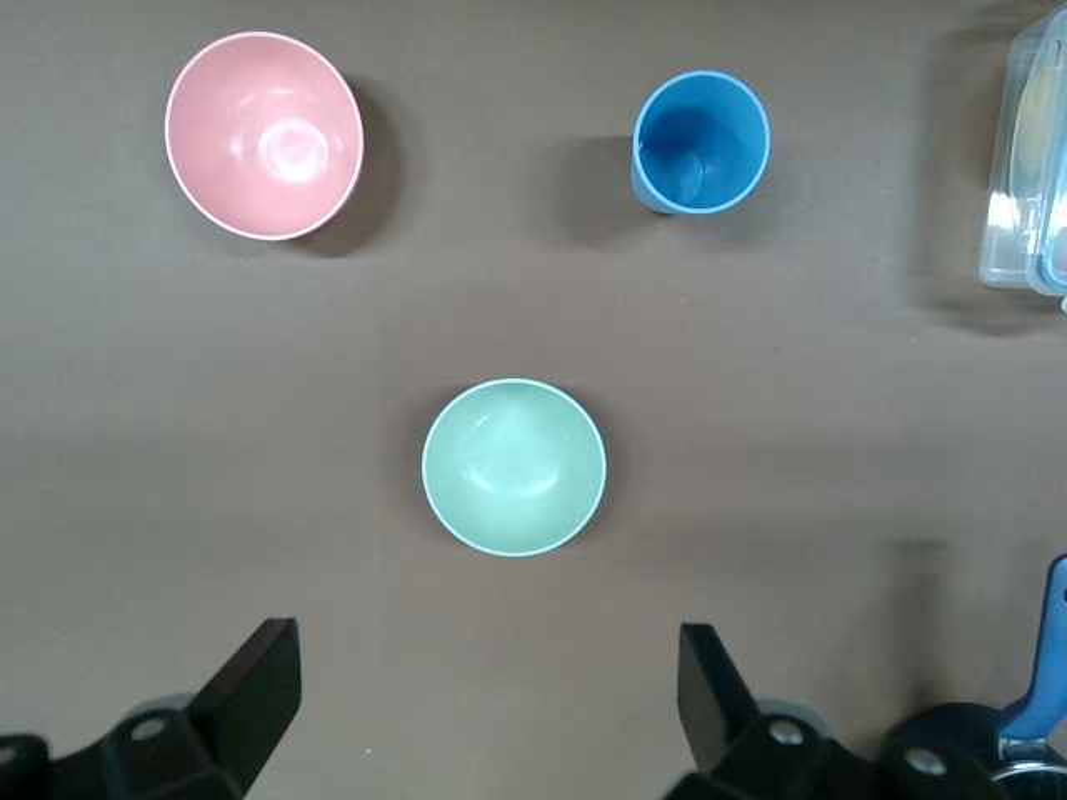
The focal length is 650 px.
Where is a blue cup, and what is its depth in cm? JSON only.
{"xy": [702, 140], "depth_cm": 46.9}
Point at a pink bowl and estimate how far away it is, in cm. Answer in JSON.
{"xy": [265, 134], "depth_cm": 47.9}
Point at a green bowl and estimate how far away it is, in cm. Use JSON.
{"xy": [512, 464], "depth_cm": 52.9}
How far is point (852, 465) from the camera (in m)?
0.53
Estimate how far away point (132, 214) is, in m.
0.50
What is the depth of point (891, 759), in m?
0.10
